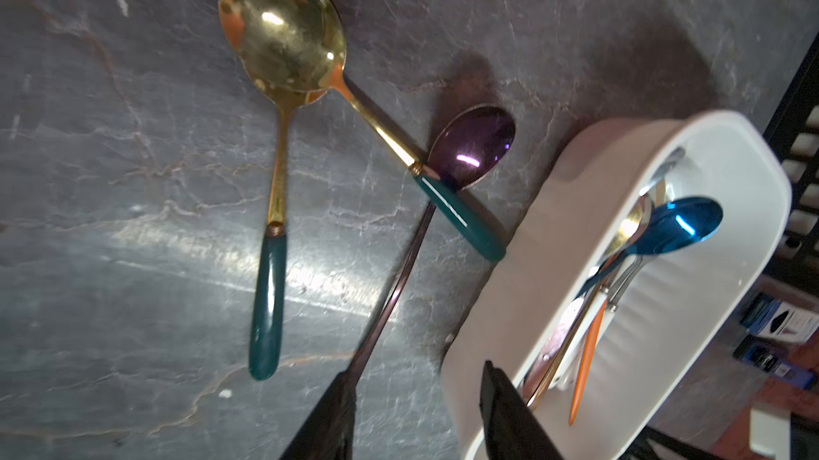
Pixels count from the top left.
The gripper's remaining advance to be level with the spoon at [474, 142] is 3.5 inches.
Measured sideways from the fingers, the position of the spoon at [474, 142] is 1.0 inches right.
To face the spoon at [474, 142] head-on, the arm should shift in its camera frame up.
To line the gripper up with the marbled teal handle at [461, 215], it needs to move 0.9 inches right.
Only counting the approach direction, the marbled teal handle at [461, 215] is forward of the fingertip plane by 3.6 inches.
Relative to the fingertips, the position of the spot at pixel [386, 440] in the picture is lower.
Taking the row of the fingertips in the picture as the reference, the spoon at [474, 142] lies above it.
